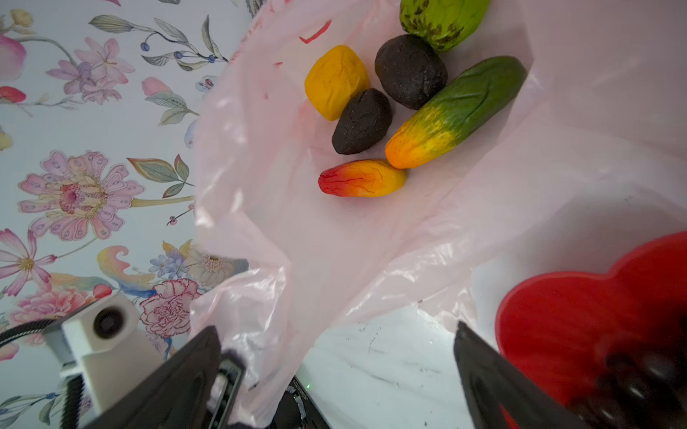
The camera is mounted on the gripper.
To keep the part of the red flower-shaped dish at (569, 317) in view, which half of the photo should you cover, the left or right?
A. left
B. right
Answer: A. left
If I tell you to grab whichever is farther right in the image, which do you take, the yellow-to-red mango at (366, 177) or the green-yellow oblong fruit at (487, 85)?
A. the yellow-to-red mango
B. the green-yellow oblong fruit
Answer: B. the green-yellow oblong fruit
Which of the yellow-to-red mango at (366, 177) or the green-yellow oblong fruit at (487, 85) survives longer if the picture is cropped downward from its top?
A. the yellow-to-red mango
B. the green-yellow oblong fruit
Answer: A. the yellow-to-red mango
